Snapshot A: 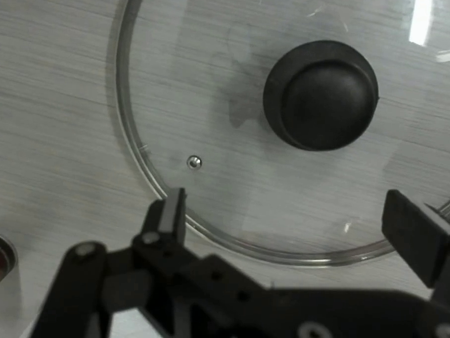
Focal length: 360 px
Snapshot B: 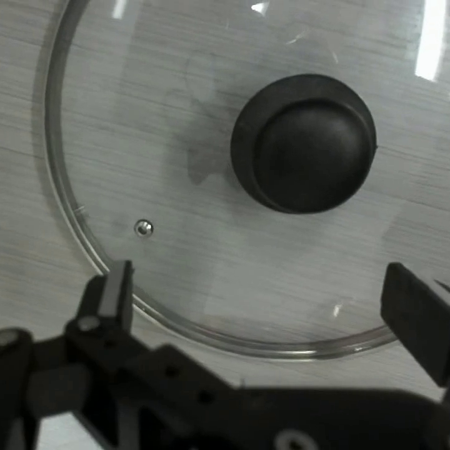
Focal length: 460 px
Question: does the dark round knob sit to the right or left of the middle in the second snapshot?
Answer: right

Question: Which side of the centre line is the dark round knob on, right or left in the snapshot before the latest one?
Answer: right

